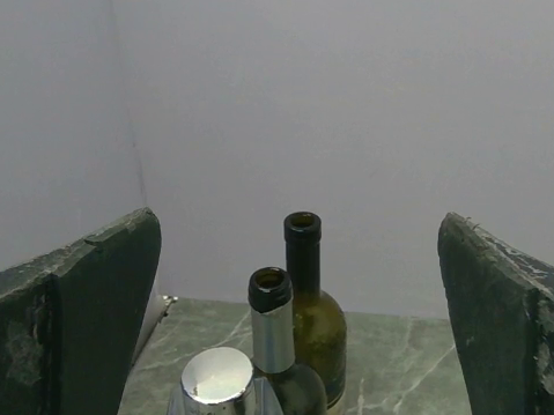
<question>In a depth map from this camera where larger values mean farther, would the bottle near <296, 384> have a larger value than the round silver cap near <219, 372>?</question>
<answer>Yes.</answer>
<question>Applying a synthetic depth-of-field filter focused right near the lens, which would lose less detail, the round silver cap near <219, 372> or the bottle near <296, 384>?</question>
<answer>The round silver cap.</answer>
